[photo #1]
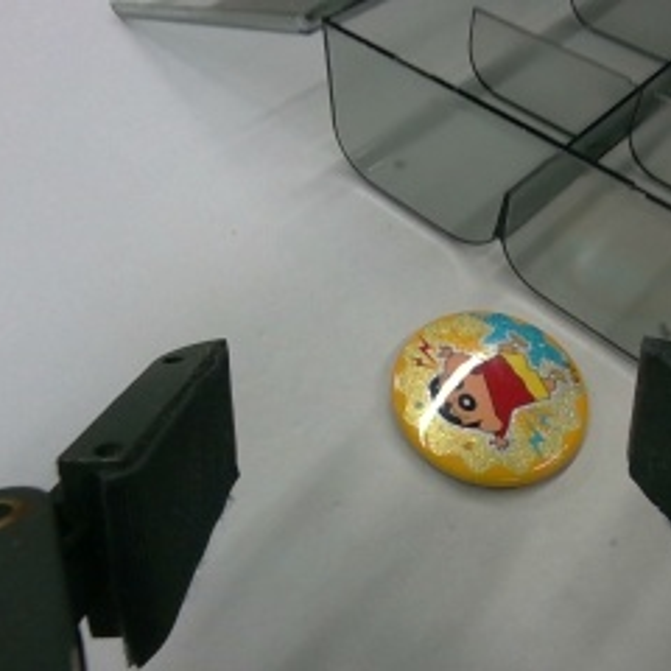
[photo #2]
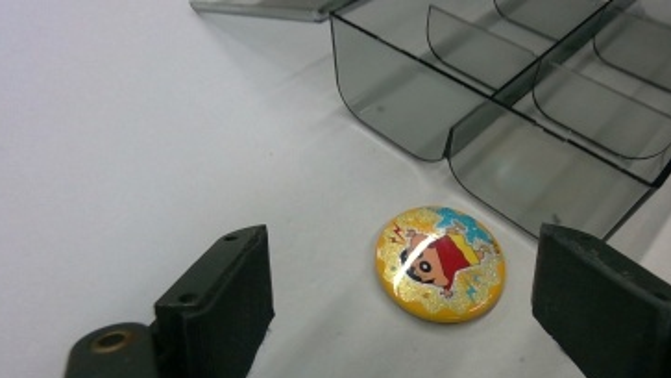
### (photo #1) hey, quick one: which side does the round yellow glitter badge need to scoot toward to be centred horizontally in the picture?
left

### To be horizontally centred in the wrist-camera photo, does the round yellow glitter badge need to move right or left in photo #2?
left

